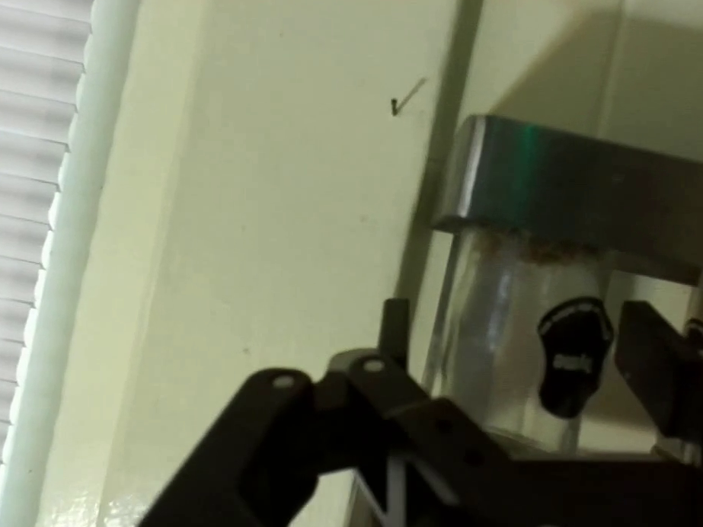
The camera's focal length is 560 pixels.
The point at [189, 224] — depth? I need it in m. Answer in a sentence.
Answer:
The point at [189, 224] is at a depth of 0.205 metres.
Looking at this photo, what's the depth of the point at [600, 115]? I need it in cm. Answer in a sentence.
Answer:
The distance between the lens and the point at [600, 115] is 21.3 centimetres.
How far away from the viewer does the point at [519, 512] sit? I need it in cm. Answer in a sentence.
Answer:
From the lens, the point at [519, 512] is about 7.1 centimetres away.
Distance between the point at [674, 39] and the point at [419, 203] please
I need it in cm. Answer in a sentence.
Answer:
The estimated distance from the point at [419, 203] to the point at [674, 39] is 12.3 centimetres.
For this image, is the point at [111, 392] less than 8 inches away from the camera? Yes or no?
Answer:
No
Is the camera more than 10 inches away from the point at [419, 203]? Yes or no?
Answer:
No
